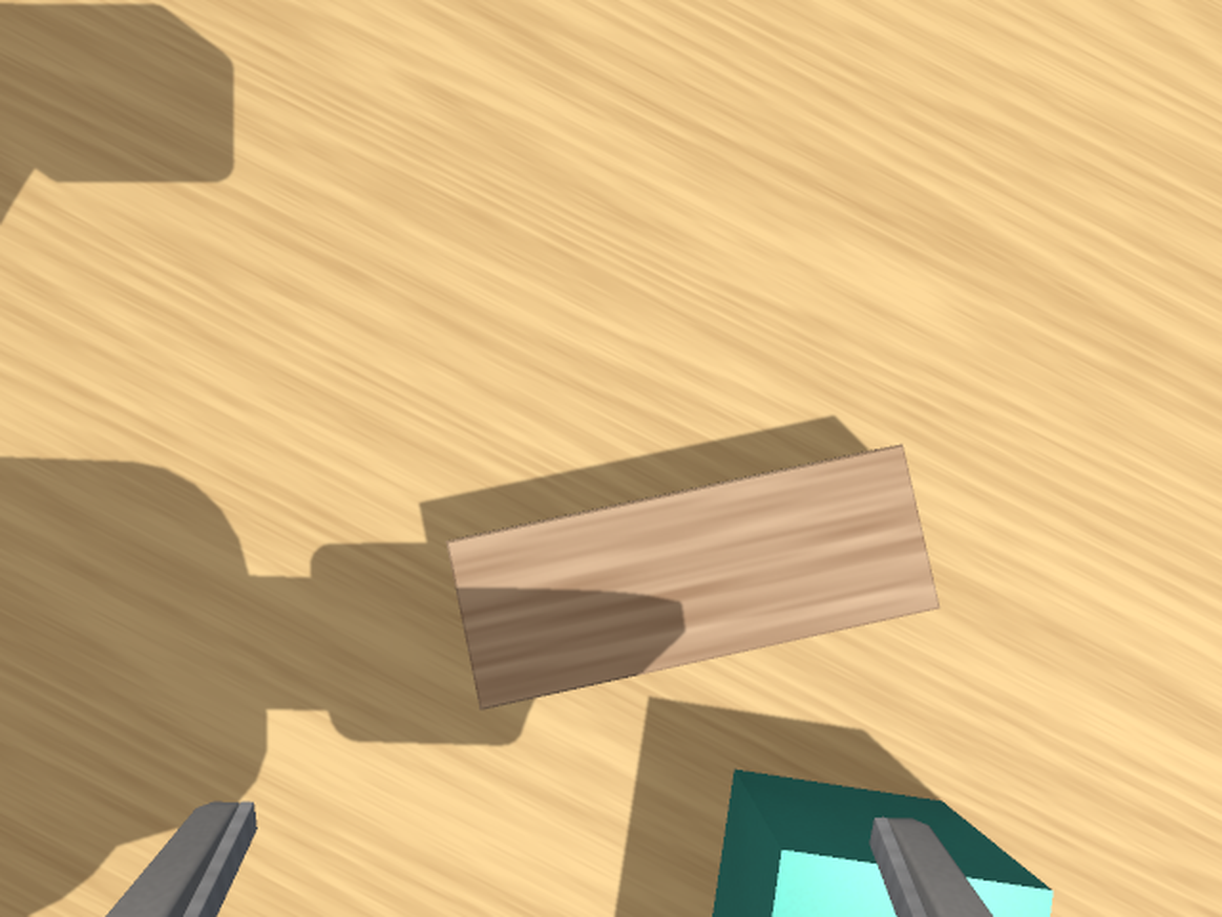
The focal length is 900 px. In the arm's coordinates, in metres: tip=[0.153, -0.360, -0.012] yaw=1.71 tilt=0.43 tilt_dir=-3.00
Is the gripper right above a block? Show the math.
Block: at (692, 575)
Going straight down, the gripper lands at: (572, 694)
Error right in the picture ~ 0.020 m
Error up in the picture ~ 0.025 m
Picture right, in the arm's axes = (cos(yaw), sin(yaw)) = (cos(1.71), sin(1.71)) = (-0.139, 0.990)
Picture up, in the arm's axes = (-sin(yaw), cos(yaw)) = (-0.990, -0.139)
Move = error right * picture right + error up * picture up = 0.020 * (-0.139, 0.990) + 0.025 * (-0.990, -0.139) = (-0.028, 0.016) m
Goal = tip + move = (0.153, -0.360) + (-0.028, 0.016) = (0.125, -0.344) m
Length of the move = sqrt((-0.028)**2 + 0.016**2) = 0.032 m
Lined up (within 0.02 m)? 0.032 >= 0.02, so no
